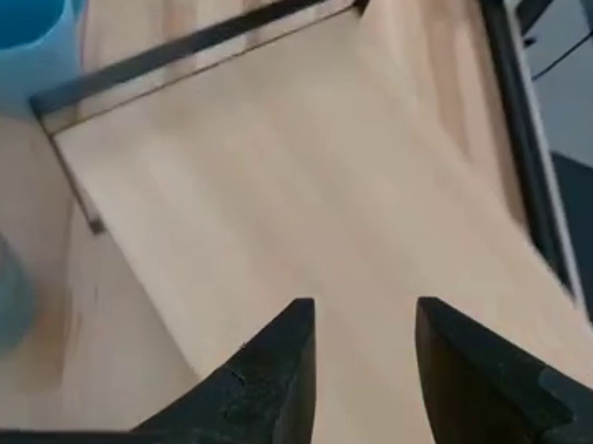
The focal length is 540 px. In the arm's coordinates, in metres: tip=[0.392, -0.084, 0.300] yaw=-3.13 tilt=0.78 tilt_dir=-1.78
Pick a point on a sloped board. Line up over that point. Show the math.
Sloped board: at (342, 188)
Spot straight below the gripper: (269, 394)
Offset right in the image ≈ 0.034 m
Offset up in the image ≈ 0.112 m
Image right, in the arm's axes = (cos(yaw), sin(yaw)) = (cos(-3.13), sin(-3.13)) = (-1.000, -0.012)
Image up, in the arm's axes = (-sin(yaw), cos(yaw)) = (0.012, -1.000)
Move = offset right * image right + offset up * image up = 0.034 * (-1.000, -0.012) + 0.112 * (0.012, -1.000) = (-0.033, -0.112) m
New position = tip + move = (0.392, -0.084) + (-0.033, -0.112) = (0.359, -0.196) m
Distance to move = sqrt((-0.033)^2 + (-0.112)^2) = 0.117 m
Lined up to begin with (within 0.02 m)? 0.117 >= 0.02, so no
